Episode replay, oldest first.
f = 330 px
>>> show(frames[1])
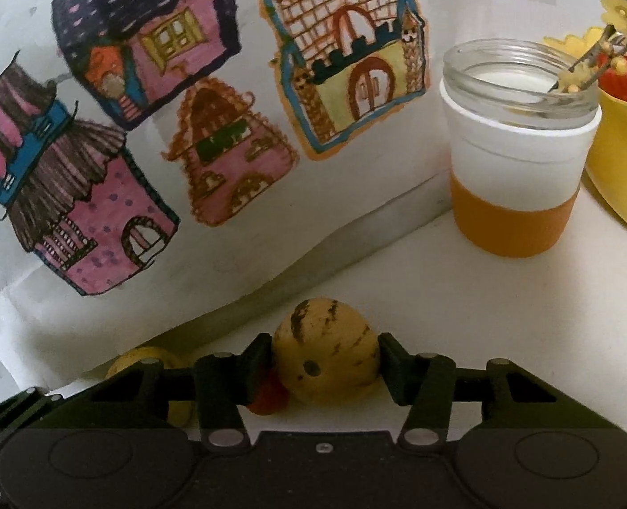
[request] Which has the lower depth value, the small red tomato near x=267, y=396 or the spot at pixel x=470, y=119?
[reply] The spot at pixel x=470, y=119.
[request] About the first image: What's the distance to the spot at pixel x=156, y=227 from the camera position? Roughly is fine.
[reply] Approximately 13 cm.
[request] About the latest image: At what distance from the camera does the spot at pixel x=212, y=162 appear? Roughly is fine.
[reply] Approximately 12 cm.
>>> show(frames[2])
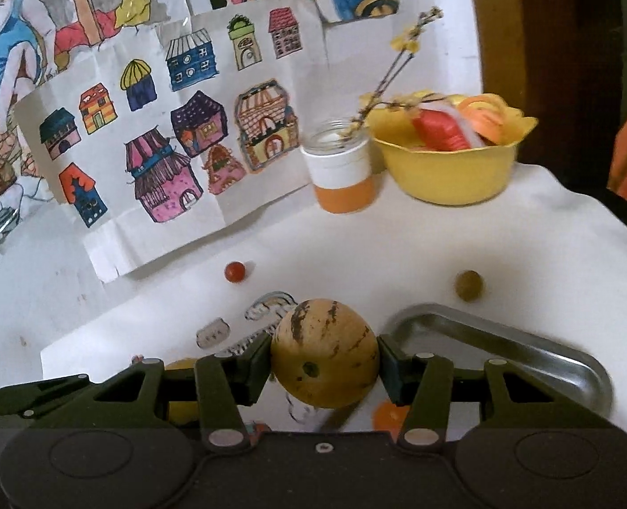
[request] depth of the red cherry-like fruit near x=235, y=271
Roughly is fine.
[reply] Approximately 38 cm.
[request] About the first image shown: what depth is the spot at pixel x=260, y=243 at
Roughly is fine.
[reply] Approximately 16 cm.
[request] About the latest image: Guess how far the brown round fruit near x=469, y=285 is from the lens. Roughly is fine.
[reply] Approximately 28 cm.
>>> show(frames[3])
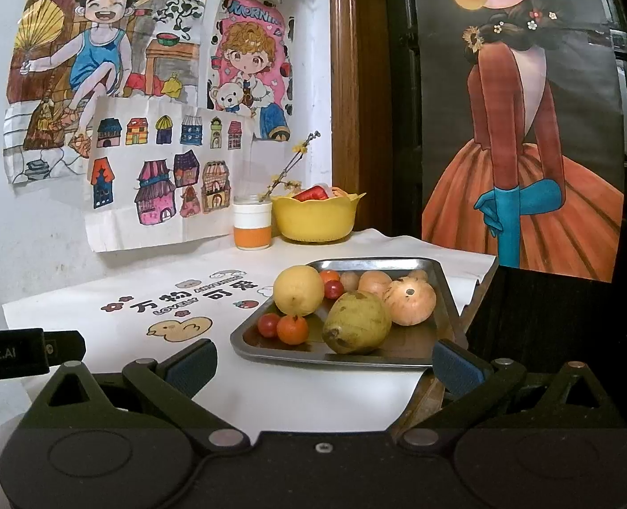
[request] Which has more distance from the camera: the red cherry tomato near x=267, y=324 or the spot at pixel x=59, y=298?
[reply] The spot at pixel x=59, y=298.
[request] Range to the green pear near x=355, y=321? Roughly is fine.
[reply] Approximately 25 cm.
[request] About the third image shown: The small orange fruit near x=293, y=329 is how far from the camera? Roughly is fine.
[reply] Approximately 29 cm.
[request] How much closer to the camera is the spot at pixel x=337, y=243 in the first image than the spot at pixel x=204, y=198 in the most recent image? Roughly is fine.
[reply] 43 cm.
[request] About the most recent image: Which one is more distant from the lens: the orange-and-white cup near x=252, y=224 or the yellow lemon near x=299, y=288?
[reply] The orange-and-white cup.
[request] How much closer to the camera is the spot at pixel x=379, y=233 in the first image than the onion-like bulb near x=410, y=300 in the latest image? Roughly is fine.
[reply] 10 cm.
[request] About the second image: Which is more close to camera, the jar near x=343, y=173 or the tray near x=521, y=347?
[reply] The tray.
